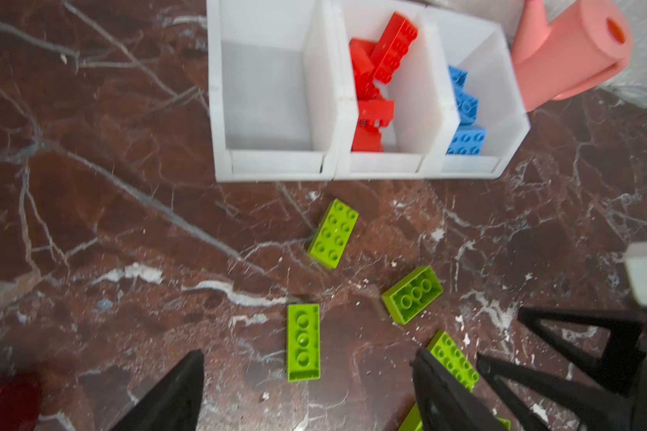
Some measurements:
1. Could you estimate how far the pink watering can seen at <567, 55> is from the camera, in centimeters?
35 centimeters
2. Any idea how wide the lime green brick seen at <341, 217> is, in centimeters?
3 centimeters
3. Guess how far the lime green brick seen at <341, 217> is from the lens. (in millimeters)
286 millimeters
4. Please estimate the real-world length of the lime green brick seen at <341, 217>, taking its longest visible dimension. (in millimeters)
66 millimeters
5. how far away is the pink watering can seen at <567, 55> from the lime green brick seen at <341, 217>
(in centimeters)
38 centimeters
